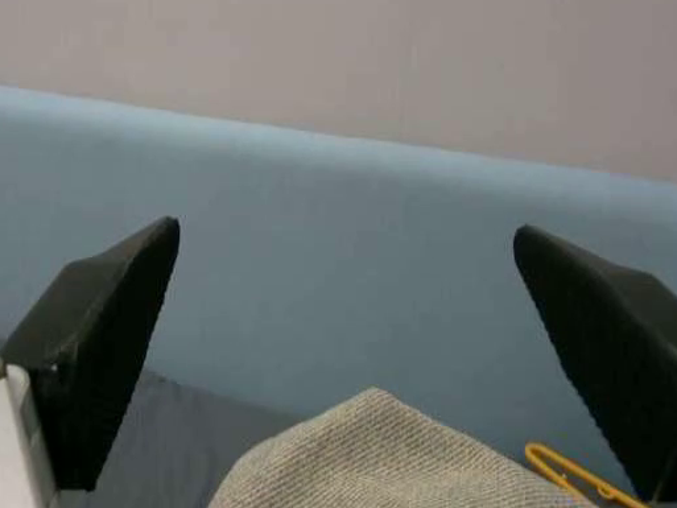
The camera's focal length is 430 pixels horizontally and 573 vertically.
- What's the distance from my viewpoint to the spot at pixel (x=561, y=385) in inches? Tell me briefly.
- Maybe 29.1 in.
- What is the depth value of the spot at pixel (x=428, y=38) in inches? Tell me briefly.
- Approximately 30.9 in.
- Less than 60 in from the camera: is that where the spot at pixel (x=198, y=199) is?
- yes
